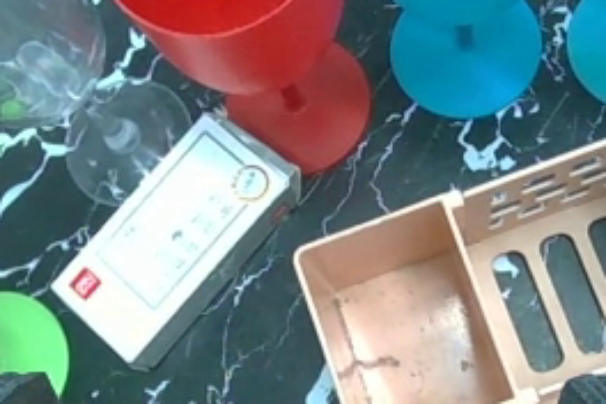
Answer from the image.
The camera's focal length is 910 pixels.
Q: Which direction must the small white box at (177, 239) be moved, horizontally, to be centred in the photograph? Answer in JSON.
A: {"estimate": "right"}
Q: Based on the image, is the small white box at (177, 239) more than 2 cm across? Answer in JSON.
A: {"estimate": true}
